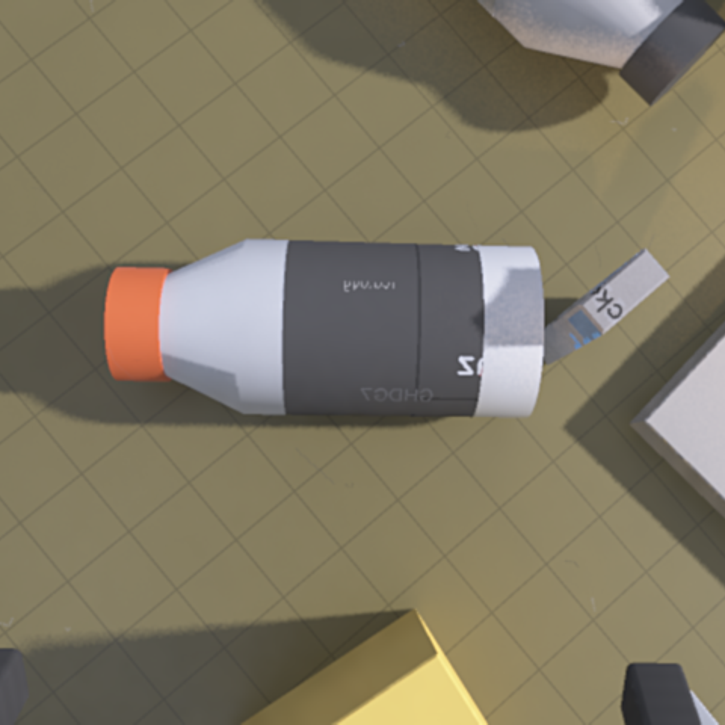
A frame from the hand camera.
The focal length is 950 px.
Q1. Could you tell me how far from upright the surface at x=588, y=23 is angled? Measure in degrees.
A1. 26

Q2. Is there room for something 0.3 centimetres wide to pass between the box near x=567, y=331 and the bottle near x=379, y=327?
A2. Yes

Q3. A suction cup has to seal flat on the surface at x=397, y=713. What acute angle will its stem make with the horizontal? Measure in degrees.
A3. 90

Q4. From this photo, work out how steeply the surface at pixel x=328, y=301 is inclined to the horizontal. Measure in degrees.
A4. 7

